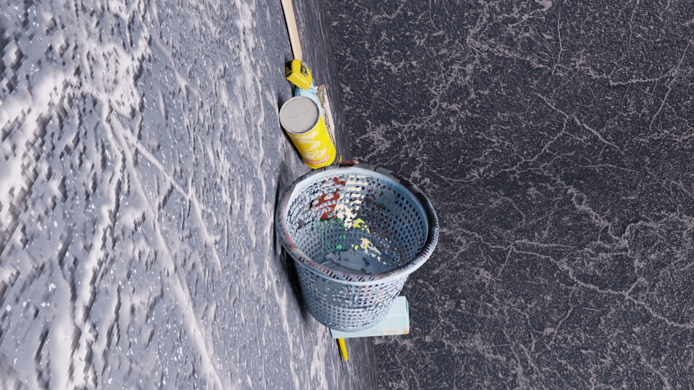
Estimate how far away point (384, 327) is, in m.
1.05
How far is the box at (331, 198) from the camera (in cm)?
109.2
